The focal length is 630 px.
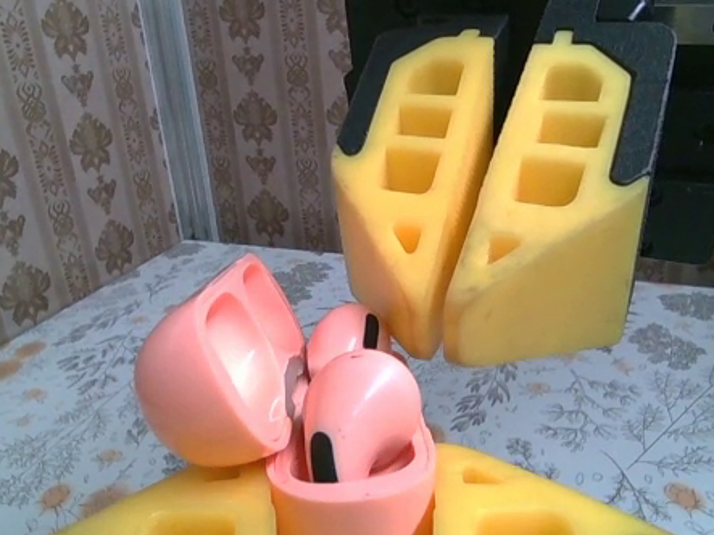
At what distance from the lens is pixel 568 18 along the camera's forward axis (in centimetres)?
12.4

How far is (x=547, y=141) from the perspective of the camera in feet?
0.371

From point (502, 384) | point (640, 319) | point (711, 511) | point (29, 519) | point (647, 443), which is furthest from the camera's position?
point (640, 319)

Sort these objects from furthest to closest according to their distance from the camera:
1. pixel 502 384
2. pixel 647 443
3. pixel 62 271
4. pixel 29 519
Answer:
pixel 62 271 > pixel 502 384 > pixel 647 443 > pixel 29 519

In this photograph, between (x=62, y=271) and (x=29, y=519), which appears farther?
(x=62, y=271)

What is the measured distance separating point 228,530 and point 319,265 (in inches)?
27.12

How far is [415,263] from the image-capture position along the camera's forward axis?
102 millimetres

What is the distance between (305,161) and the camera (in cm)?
83.1

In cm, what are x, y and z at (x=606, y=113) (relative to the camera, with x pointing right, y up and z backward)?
(4.3, 2.7, -10.8)

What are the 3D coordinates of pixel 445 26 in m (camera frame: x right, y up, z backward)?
(0.020, 0.053, -0.137)

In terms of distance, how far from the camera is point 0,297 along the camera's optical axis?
66.1cm

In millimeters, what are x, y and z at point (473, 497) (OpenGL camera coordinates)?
(13, -26, -73)

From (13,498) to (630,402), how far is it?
44.2 centimetres

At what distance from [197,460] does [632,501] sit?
0.379 meters

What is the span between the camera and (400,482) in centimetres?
7.1

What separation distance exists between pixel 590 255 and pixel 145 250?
826 millimetres

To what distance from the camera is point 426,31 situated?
13.6 centimetres

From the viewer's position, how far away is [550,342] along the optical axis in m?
0.107

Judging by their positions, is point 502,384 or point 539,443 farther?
point 502,384

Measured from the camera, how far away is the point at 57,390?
1.776ft

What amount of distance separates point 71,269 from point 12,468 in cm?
33.9
